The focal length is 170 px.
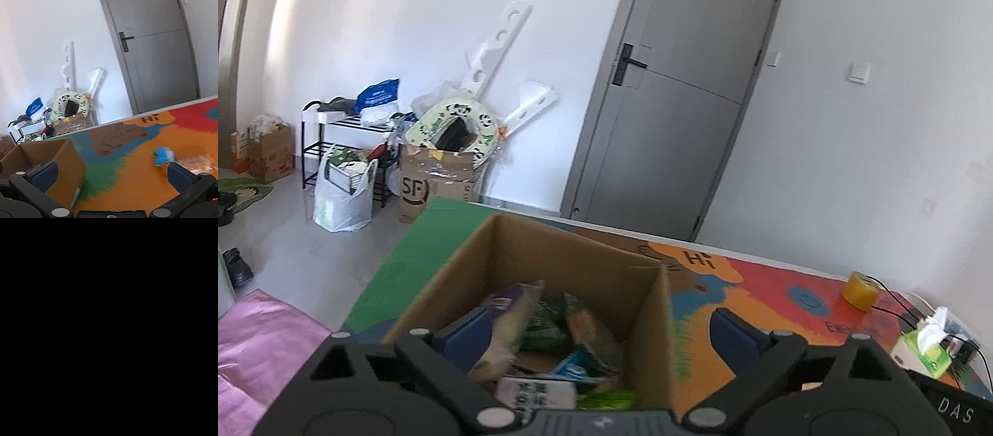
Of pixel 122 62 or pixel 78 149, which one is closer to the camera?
pixel 78 149

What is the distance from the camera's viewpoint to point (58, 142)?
324 millimetres

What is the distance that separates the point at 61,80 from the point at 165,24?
136.8 centimetres

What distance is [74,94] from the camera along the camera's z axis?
1.68 meters

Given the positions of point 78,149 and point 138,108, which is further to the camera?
point 138,108

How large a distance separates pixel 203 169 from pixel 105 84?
177.9 cm

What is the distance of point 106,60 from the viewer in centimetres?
187.8

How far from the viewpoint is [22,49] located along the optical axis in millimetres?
1869

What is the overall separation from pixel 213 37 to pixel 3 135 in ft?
9.65

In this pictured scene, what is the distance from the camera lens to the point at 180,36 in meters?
1.73

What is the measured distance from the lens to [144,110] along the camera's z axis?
6.761ft

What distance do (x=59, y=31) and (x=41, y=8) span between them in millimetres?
417

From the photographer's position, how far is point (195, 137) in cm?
36.7

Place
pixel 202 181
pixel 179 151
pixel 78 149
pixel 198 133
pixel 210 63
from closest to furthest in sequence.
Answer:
pixel 202 181, pixel 179 151, pixel 198 133, pixel 78 149, pixel 210 63

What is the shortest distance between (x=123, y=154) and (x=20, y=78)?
205.5cm

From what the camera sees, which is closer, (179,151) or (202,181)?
(202,181)

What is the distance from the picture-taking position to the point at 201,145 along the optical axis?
1.098 feet

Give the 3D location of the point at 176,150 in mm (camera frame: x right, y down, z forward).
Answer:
(146, 88, 349)

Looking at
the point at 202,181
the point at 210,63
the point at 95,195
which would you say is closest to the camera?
the point at 202,181

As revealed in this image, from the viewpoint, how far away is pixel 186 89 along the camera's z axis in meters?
1.93

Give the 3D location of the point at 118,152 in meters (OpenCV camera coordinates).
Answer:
(0.022, 0.105, 0.412)

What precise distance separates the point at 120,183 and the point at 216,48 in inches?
57.08

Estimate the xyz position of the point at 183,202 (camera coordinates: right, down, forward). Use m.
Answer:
(0.031, 0.038, 0.059)
